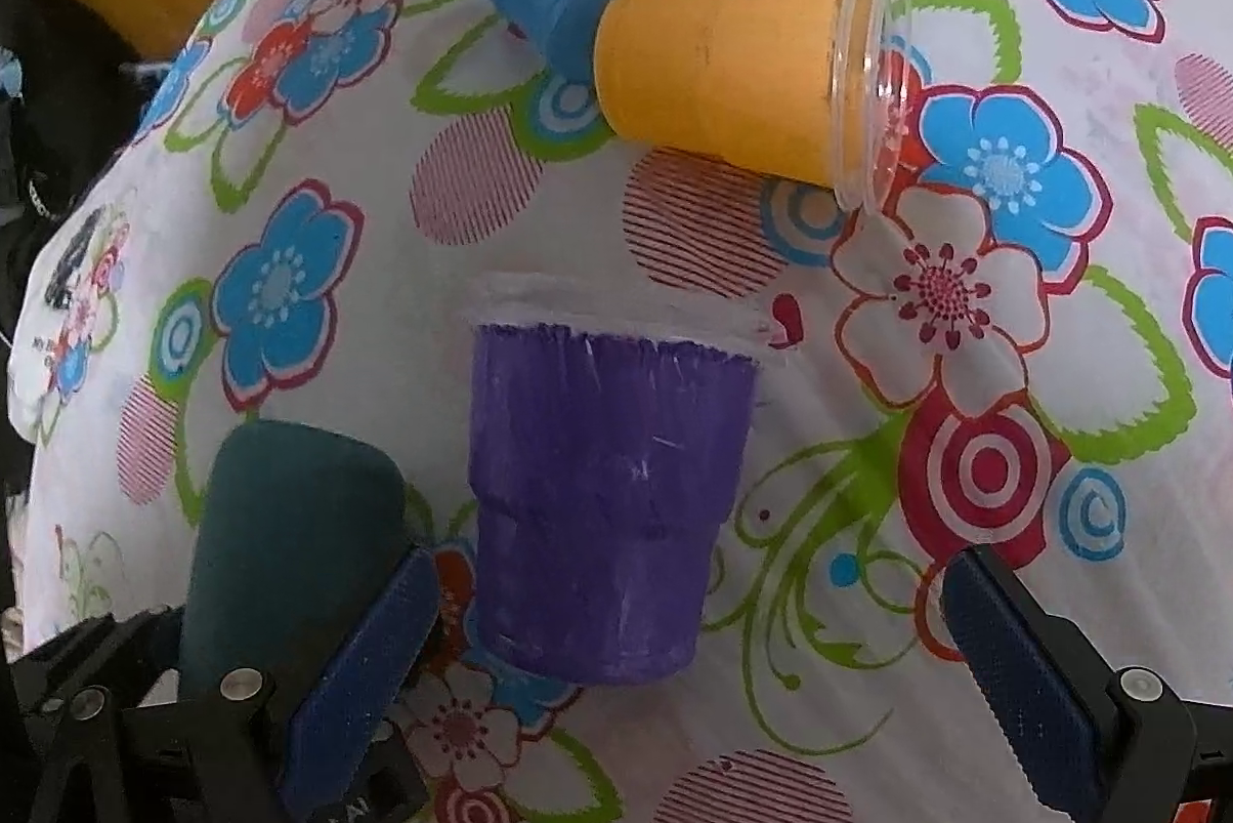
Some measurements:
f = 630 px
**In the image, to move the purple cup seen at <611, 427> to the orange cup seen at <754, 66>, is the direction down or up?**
up

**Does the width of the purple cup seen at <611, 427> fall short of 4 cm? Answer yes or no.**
no

